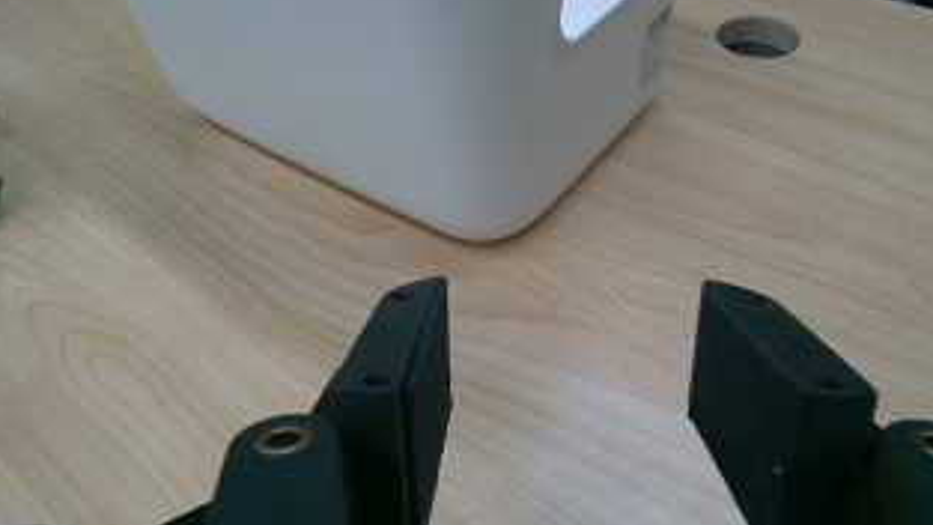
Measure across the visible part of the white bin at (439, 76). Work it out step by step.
Physical size ≈ 24.4 cm
Edges: (183, 96), (648, 96)
Size in pixels = 648 − 183 = 465 px
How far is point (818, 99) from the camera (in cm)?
35.2
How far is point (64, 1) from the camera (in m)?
0.484
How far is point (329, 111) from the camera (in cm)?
27.4
